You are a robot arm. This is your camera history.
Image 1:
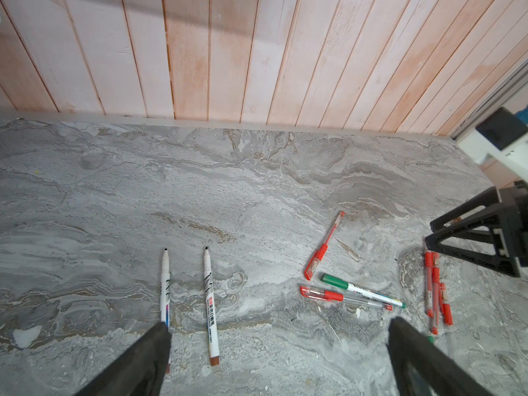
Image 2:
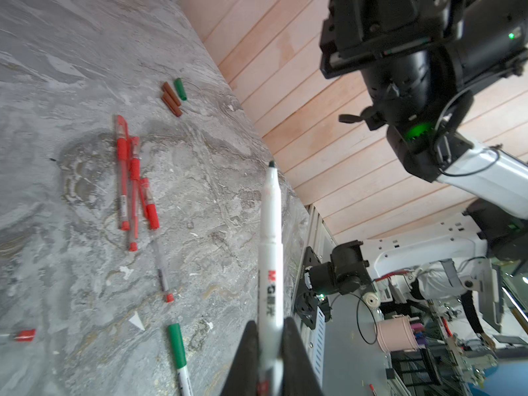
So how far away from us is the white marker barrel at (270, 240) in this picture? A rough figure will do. 4 inches
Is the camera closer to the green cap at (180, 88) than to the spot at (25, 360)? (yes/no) no
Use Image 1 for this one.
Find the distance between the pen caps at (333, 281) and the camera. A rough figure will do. 13 inches
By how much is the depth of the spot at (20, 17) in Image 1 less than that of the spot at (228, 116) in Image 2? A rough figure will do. 9 inches
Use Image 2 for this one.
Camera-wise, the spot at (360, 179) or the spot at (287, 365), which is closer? the spot at (287, 365)
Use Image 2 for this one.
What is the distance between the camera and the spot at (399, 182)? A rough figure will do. 28 inches
